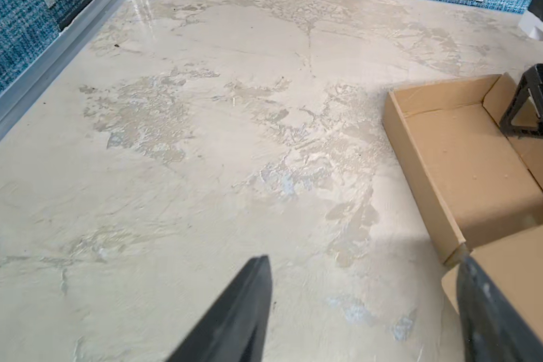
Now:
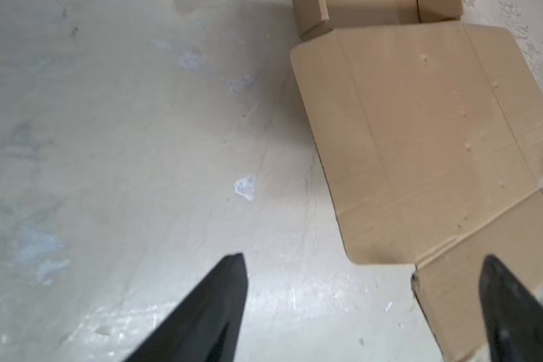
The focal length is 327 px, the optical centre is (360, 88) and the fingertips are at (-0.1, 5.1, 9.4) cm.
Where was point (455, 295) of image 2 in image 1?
out of view
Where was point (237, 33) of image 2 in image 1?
[389, 275]
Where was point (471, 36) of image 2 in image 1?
out of view
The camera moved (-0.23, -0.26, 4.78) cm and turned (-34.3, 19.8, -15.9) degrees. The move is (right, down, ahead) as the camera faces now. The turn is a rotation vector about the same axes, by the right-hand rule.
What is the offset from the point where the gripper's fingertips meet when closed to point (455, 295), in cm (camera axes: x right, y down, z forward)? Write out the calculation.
Match in image 1: out of view, so can't triangulate
Depth by eye: about 19.1 cm
Right of the camera: about 5.6 cm
Down from the camera: about 11.4 cm
Offset = (right, down, depth) - fingertips = (5.6, 11.4, 19.1) - (-0.1, 5.1, 9.4) = (5.7, 6.3, 9.7) cm
Between the fingers? no
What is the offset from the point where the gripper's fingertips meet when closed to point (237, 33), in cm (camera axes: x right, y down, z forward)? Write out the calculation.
Match in image 1: (389, 275)
Lens distortion: small, but non-square pixels can throw off triangulation
Depth by eye: about 24.3 cm
Right of the camera: about -9.1 cm
Down from the camera: about -3.8 cm
Offset = (right, down, depth) - fingertips = (-9.1, -3.8, 24.3) - (-0.1, 5.1, 9.4) = (-9.0, -8.9, 14.9) cm
Between the fingers? no
